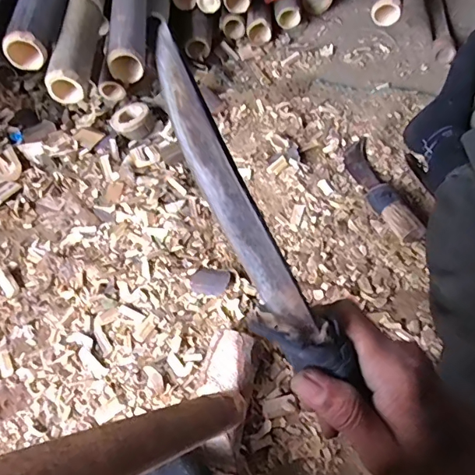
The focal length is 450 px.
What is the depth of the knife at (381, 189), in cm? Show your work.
Edges: (349, 145), (415, 241)
Real span parallel to the image plane: about 20.7 cm
Span in the image = sqrt((415 - 349)^2 + (241 - 145)^2) = 116 px
Depth = focal length * real span / span in the image = 450 * 20.7 / 116 = 80.3 cm
